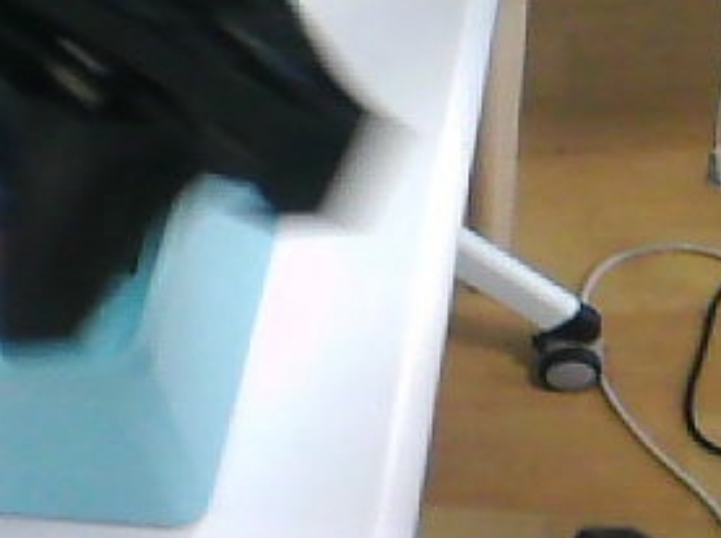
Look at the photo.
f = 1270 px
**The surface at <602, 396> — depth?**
134.5 centimetres.

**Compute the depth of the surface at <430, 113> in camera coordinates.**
52.3 centimetres.

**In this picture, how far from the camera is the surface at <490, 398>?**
136.6 centimetres.

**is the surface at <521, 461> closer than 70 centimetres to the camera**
No.

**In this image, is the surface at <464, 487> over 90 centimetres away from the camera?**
Yes.

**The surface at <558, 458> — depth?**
130.8 centimetres.

